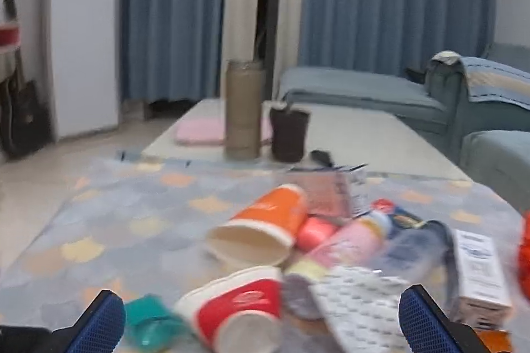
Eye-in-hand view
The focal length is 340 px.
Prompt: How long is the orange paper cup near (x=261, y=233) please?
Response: approx. 11.1 centimeters

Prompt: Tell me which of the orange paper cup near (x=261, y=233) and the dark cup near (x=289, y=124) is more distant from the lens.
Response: the dark cup

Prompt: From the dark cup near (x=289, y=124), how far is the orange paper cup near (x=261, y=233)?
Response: approx. 34.0 centimeters

